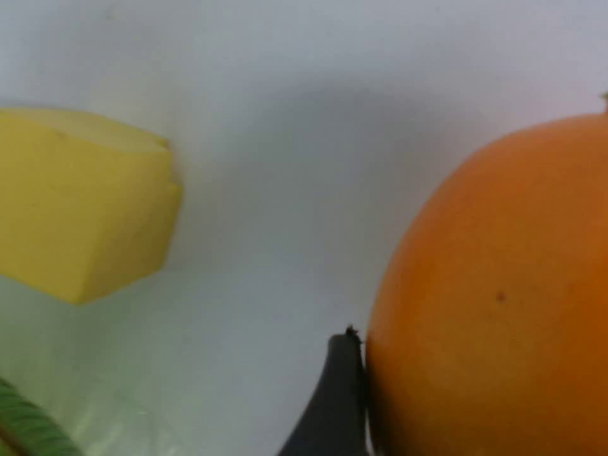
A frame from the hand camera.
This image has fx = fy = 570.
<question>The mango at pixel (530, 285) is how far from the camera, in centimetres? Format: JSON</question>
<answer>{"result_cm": 7.8}</answer>
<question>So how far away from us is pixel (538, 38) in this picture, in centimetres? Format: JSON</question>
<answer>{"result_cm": 13.4}</answer>
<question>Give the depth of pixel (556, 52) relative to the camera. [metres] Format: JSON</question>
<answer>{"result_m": 0.133}</answer>
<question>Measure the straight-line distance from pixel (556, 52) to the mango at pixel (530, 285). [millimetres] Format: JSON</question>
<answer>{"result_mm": 78}</answer>
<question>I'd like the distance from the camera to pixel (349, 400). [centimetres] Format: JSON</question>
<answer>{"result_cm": 9.1}</answer>
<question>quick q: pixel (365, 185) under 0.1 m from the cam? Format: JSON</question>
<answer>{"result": false}</answer>
